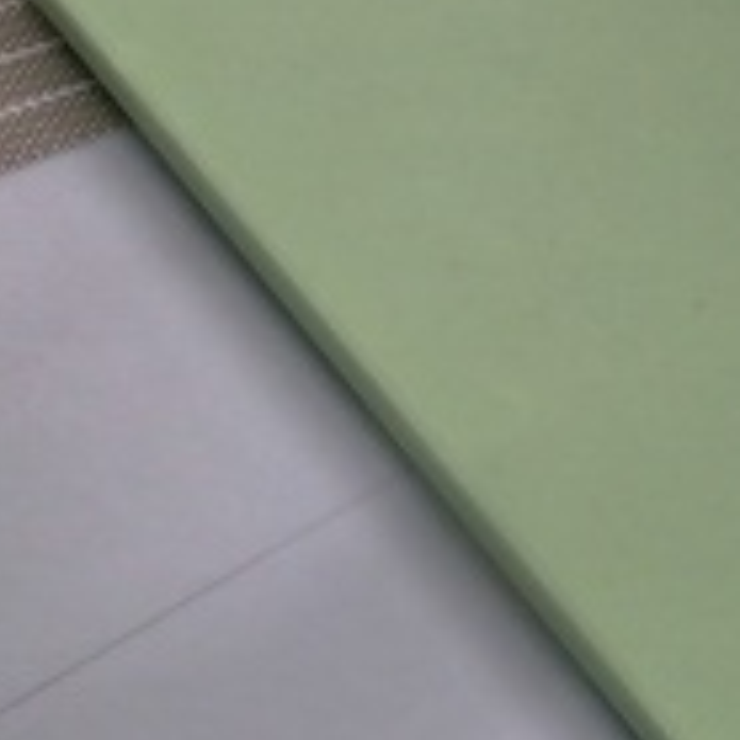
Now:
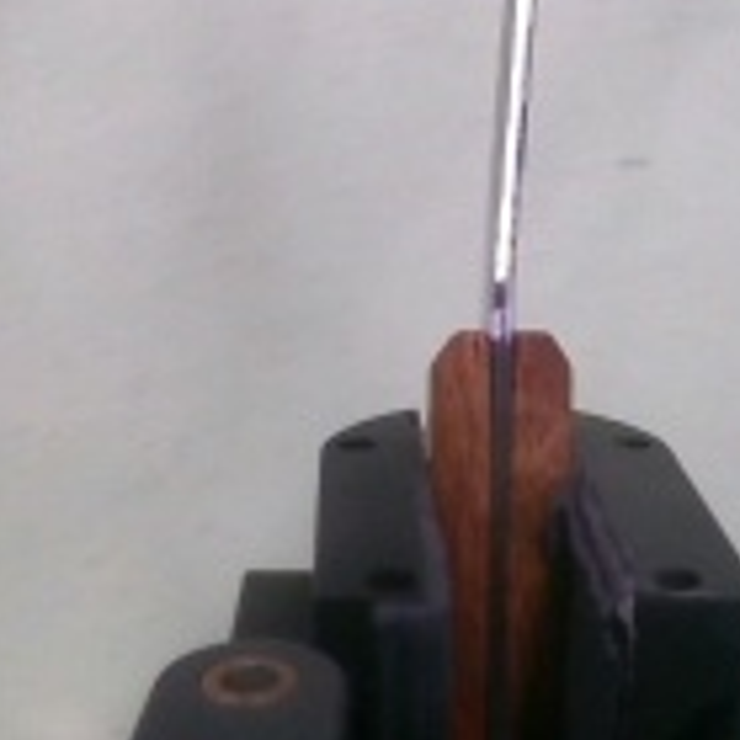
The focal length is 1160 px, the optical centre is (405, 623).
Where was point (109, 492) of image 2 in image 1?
[537, 284]
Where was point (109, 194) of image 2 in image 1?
[540, 157]
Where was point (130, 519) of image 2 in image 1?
[548, 299]
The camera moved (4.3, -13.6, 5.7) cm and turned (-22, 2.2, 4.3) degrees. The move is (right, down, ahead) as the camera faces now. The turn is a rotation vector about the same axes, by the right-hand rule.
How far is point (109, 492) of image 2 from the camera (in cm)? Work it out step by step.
In image 1: (537, 284)
Lens distortion: small
With the camera's turn undone = (537, 284) rotated by (22, -2.2, -4.3) degrees = (465, -300)
Shift in y = -300 − 492 = -792 px
Pixels from centre = -300 − 623 = -923 px
Depth = (focal length × move down − pixels from centre × move ahead) ÷ shift = (1160 × (-13.6) − (-923) × 5.7) ÷ (-792) = (-15776 − (-5261.1)) ÷ (-792) = -10514.9 ÷ (-792) = 13.3 cm
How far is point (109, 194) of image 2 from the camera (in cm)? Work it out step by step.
In image 1: (540, 157)
Lens distortion: small
With the camera's turn undone = (540, 157) rotated by (22, -2.2, -4.3) degrees = (461, -500)
Shift in y = -500 − 194 = -694 px
Pixels from centre = -500 − 623 = -1123 px
Depth = (focal length × move down − pixels from centre × move ahead) ÷ shift = (1160 × (-13.6) − (-1123) × 5.7) ÷ (-694) = (-15776 − (-6401.1)) ÷ (-694) = -9374.9 ÷ (-694) = 13.5 cm
